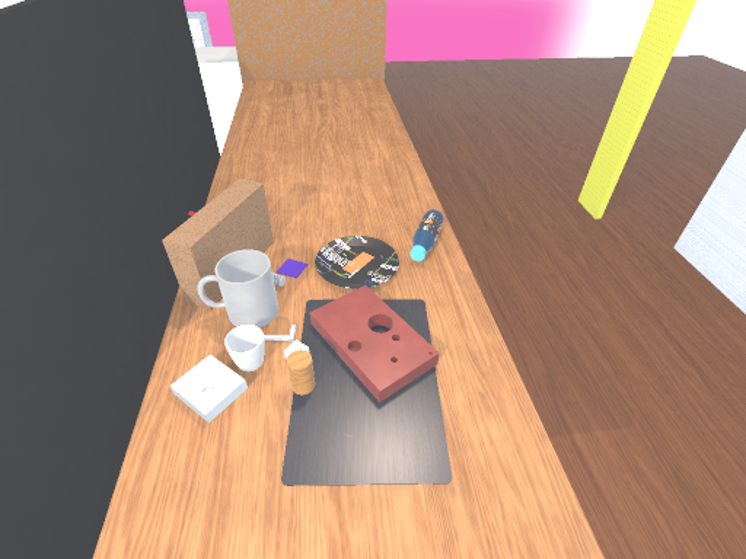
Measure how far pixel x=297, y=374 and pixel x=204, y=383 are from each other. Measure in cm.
approximately 14.1 cm

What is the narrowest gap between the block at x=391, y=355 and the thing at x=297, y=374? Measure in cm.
approximately 5.5 cm

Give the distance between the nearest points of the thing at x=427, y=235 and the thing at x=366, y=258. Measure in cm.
approximately 2.3 cm

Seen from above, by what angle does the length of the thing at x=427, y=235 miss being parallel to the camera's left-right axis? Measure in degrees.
approximately 71 deg

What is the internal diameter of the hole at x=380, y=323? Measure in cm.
approximately 4.2 cm

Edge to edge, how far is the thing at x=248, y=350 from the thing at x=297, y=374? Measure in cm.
approximately 5.3 cm

